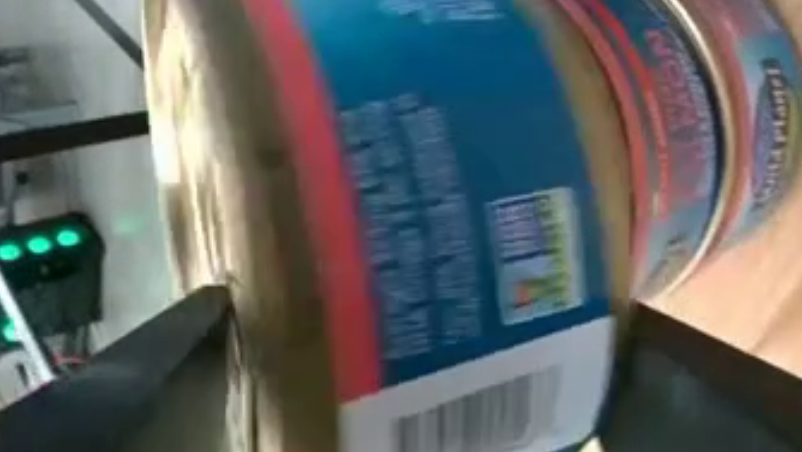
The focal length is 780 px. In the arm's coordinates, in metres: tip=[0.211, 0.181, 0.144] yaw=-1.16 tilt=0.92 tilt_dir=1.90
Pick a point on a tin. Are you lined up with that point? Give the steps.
Tin: at (387, 140)
Spot straight below the gripper: (685, 229)
Offset right in the picture ~ 0.011 m (measured in the arm's xy plane; from this camera angle, the point appears left of the landing spot)
Offset up in the picture ~ 0.031 m
Picture right, in the arm's axes = (cos(yaw), sin(yaw)) = (cos(-1.16), sin(-1.16)) = (0.399, -0.917)
Picture up, in the arm's axes = (-sin(yaw), cos(yaw)) = (0.917, 0.399)
Move = offset right * picture right + offset up * picture up = 0.011 * (0.399, -0.917) + 0.031 * (0.917, 0.399) = (0.033, 0.002) m
Goal = tip + move = (0.211, 0.181) + (0.033, 0.002) = (0.244, 0.183) m
Length of the move = sqrt(0.033**2 + 0.002**2) = 0.033 m
Lined up (within 0.02 m)? 0.033 >= 0.02, so no
